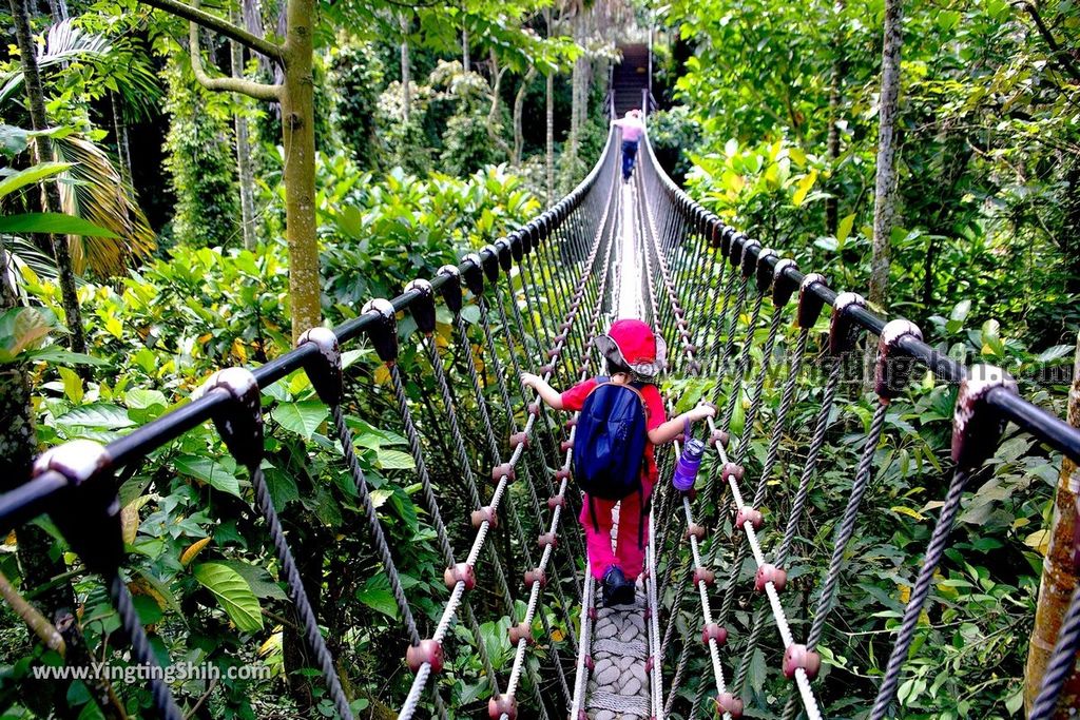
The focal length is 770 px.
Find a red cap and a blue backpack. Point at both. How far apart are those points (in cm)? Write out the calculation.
Red cap: at (634, 347), depth ≈ 257.6 cm
Blue backpack: at (611, 442), depth ≈ 247.2 cm
Offset across the image ≈ 32.0 cm
Depth offset = 257.6 − 247.2 = 10.4 cm
Total distance = √(offset across the image² + depth offset²) = √(32.0² + 10.4²) = 33.6 cm
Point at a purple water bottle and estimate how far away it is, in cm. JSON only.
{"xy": [688, 462], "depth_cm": 253.1}
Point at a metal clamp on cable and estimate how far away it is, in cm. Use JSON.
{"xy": [85, 503], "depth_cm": 98.8}
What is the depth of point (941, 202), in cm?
360.5
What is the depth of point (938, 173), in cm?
362.9
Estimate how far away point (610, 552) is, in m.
2.652
